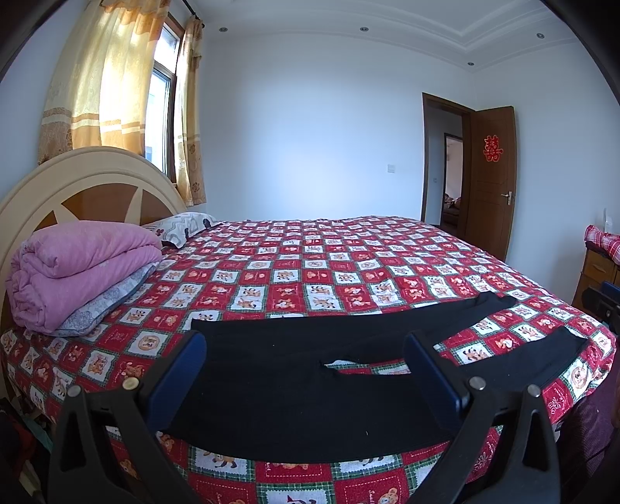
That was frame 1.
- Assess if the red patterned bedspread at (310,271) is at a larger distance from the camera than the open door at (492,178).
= no
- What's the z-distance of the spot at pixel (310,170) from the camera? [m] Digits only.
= 2.35
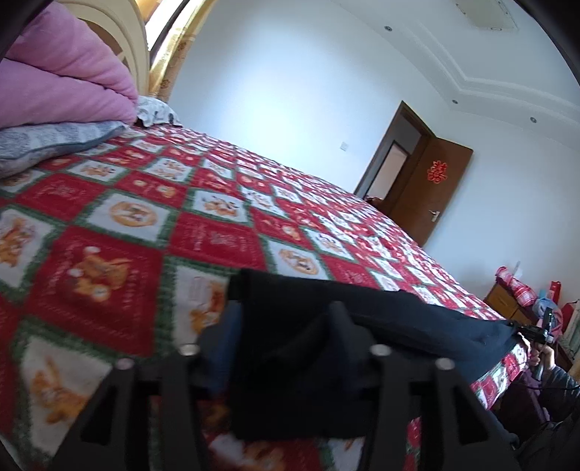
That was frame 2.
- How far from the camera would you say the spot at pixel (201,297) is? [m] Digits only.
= 0.15
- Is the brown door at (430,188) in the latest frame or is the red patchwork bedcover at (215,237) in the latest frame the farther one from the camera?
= brown door
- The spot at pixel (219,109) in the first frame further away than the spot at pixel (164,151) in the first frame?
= yes
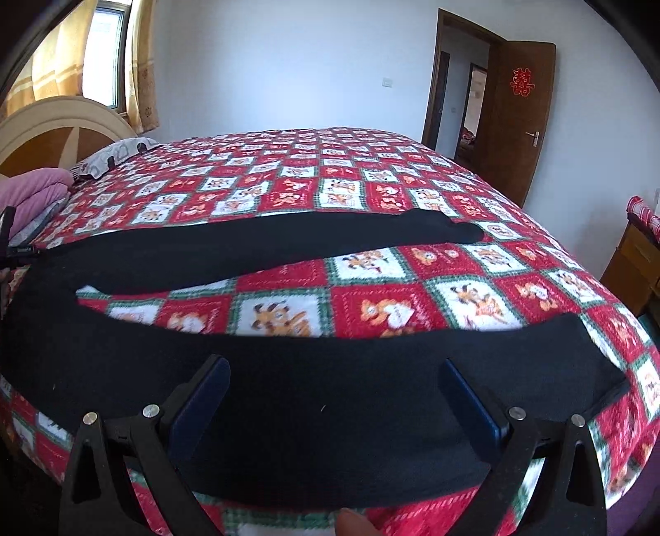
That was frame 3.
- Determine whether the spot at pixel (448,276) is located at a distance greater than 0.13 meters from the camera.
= yes
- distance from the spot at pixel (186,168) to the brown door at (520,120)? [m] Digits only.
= 2.68
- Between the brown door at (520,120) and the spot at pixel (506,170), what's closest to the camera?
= brown door at (520,120)
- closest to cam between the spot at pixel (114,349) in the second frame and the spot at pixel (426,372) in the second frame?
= spot at pixel (426,372) in the second frame
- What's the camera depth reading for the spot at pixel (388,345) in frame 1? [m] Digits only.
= 0.42
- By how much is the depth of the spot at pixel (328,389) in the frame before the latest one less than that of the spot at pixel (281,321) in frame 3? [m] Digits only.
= 0.11
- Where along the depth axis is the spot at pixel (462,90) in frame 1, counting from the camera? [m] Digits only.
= 1.92
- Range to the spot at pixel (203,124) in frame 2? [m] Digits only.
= 1.96
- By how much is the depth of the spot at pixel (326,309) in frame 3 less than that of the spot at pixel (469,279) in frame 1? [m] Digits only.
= 0.47
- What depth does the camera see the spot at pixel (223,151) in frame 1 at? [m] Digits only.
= 2.21
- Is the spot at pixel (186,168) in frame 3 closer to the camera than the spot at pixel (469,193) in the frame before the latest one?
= yes
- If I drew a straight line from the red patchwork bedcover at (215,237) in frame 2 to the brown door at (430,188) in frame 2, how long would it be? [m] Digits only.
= 3.19
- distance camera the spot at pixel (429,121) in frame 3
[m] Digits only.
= 2.01
